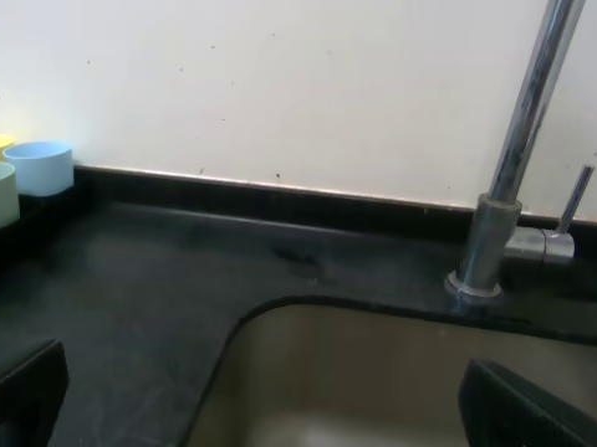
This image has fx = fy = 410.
Query: What distance separates pixel (198,304) from the camera in meters? Return JSON.
Result: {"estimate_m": 0.370}
Query: What distance separates pixel (330,103) from the camera in meters? Return JSON.
Result: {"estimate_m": 0.465}
Query: What distance separates pixel (128,304) from the camera in meters? Return JSON.
Result: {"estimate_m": 0.361}
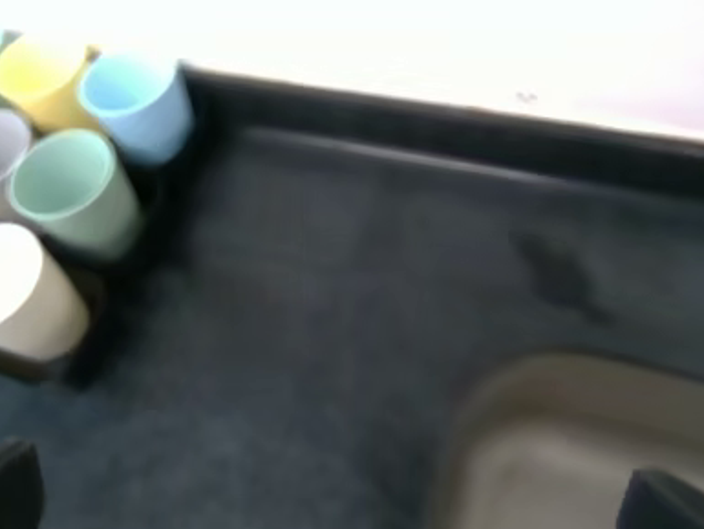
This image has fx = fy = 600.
Query: What distance separates pixel (260,421) from the camera in meters? Return JSON.
Result: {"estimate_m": 0.396}
Query: What distance separates pixel (147,99) from the camera in meters? Return JSON.
Result: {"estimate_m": 0.471}
Query: What distance separates pixel (436,240) from the camera in meters? Return JSON.
Result: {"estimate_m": 0.451}
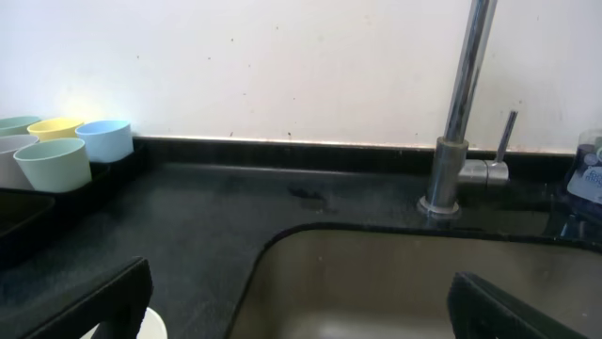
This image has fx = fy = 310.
Query: What distance separates pixel (404,239) from the camera in meters? Return JSON.
Result: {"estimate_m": 0.382}
Query: What distance separates pixel (476,104) from the camera in meters? Return JSON.
Result: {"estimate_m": 0.459}
Query: What distance separates pixel (335,273) from the camera in meters? Return JSON.
Result: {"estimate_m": 0.415}
